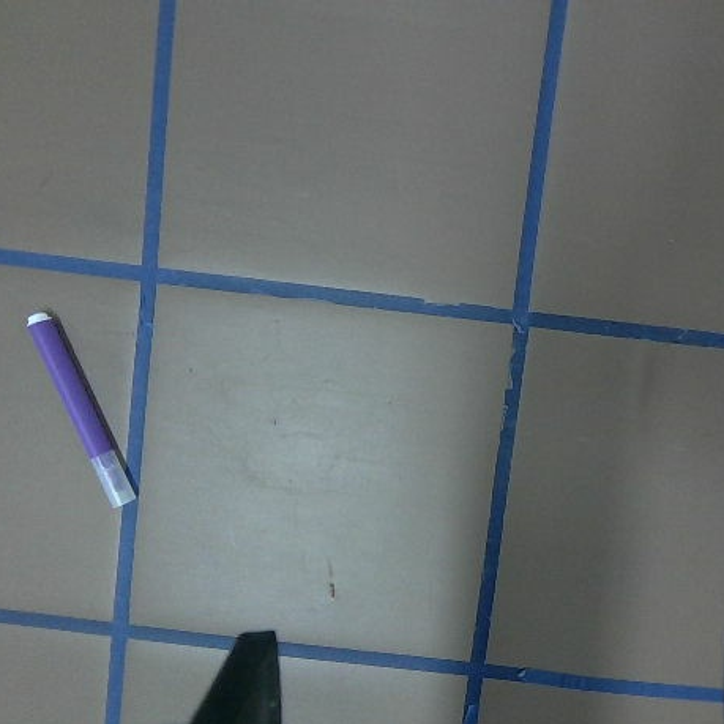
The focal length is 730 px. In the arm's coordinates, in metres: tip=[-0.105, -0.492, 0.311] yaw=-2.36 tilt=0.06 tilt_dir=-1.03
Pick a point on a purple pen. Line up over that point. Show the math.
Purple pen: pixel (43, 327)
Going straight down, the gripper lands at: (457, 440)
Gap right in the picture ≈ -0.262 m
Gap up in the picture ≈ 0.080 m
Picture right, in the arm's axes = (cos(yaw), sin(yaw)) = (cos(-2.36), sin(-2.36)) = (-0.710, -0.704)
Picture up, in the arm's axes = (-sin(yaw), cos(yaw)) = (0.704, -0.710)
Move = gap right * picture right + gap up * picture up = -0.262 * (-0.710, -0.704) + 0.080 * (0.704, -0.710) = (0.242, 0.128) m
Target = tip + move = (-0.105, -0.492) + (0.242, 0.128) = (0.137, -0.364) m
Length of the move = sqrt(0.242^2 + 0.128^2) = 0.274 m
Lined up already (within 0.02 m)? 0.274 >= 0.02, so no
